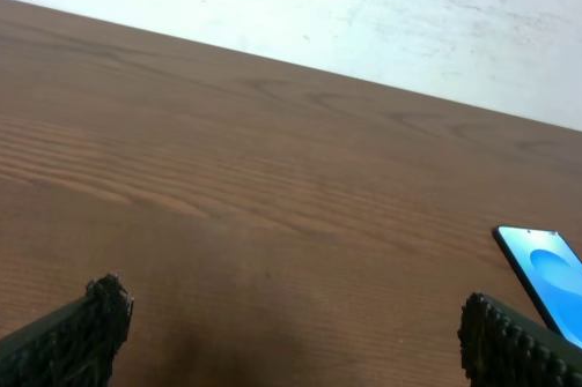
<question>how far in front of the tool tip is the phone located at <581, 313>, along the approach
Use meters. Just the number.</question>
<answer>0.151</answer>
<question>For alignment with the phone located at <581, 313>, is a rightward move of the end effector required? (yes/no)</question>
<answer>yes</answer>
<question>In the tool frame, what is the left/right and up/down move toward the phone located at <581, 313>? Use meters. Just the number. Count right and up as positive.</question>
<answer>[0.231, -0.157]</answer>
